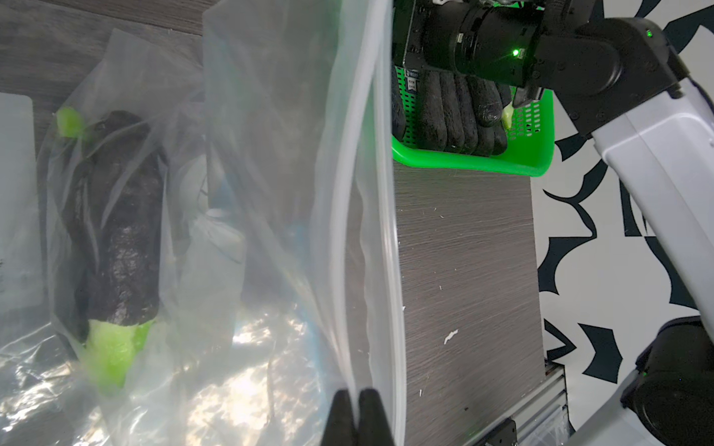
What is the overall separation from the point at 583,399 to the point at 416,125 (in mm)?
633

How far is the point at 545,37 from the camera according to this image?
0.799ft

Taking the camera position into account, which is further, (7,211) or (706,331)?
(706,331)

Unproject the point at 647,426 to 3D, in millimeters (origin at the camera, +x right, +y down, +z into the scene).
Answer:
(240, 158, 283)

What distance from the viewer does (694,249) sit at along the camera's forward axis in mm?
234

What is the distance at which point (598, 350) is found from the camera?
25.74 inches

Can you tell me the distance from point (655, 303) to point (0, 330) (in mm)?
836

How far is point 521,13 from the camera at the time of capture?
26.3cm

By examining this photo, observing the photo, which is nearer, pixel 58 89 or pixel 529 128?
pixel 58 89

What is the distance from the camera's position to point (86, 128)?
25.0 centimetres

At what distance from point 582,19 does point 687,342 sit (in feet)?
0.814

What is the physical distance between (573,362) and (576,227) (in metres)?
0.257

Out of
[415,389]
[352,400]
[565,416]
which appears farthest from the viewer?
[565,416]

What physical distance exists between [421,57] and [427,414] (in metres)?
0.420

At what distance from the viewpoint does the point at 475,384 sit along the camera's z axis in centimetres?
53.2

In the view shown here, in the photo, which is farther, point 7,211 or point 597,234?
point 597,234

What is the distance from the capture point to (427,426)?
461mm

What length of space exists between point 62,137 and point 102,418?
199mm

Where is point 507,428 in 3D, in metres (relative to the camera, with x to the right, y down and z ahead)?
(0.249, 0.319, 0.563)

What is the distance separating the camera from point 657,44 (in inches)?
8.77

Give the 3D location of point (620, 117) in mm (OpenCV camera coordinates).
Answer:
(178, -67, 230)

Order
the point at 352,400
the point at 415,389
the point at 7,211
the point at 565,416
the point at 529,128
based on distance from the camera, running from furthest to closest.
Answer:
the point at 565,416 > the point at 529,128 > the point at 415,389 > the point at 7,211 > the point at 352,400

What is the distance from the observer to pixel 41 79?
23.6 centimetres
